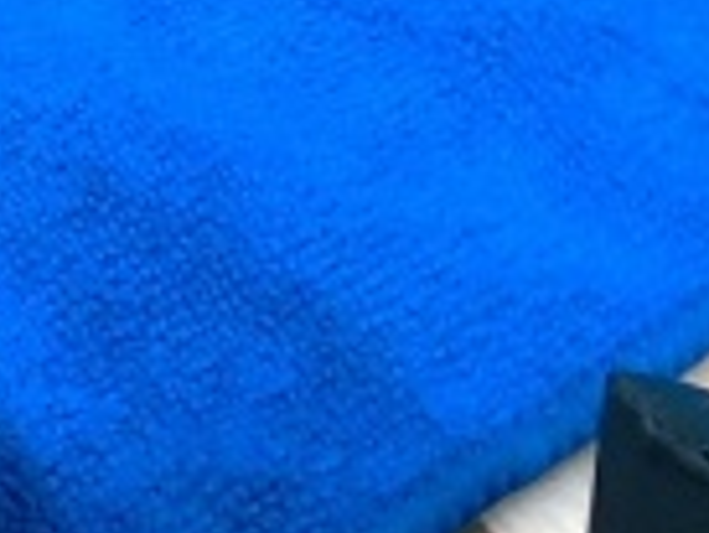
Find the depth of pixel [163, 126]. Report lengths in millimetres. 118 mm.
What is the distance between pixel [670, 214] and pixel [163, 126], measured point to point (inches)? Around 2.1 in, point to point.
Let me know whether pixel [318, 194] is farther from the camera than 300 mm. no
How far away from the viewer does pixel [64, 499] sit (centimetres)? Approximately 9.1 cm.
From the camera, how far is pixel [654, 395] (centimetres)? I'd estimate 9.1 cm.
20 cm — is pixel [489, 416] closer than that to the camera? yes
